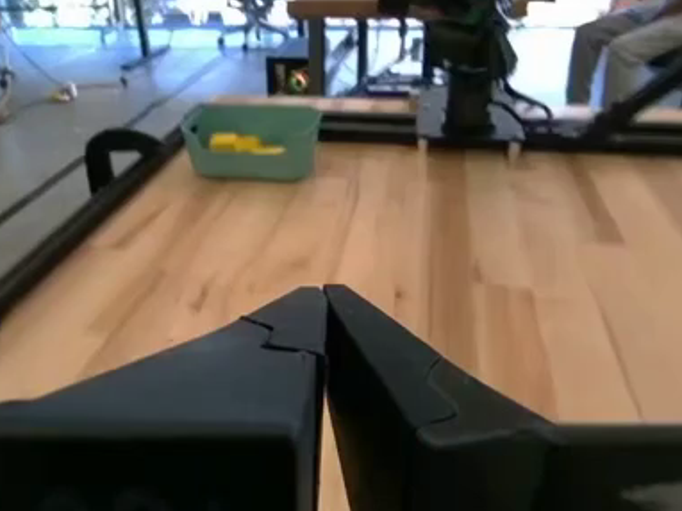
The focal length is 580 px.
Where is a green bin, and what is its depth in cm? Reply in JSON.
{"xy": [288, 163], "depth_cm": 64.9}
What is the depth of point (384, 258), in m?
0.508
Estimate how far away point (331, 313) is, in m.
0.093
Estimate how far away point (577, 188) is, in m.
0.609
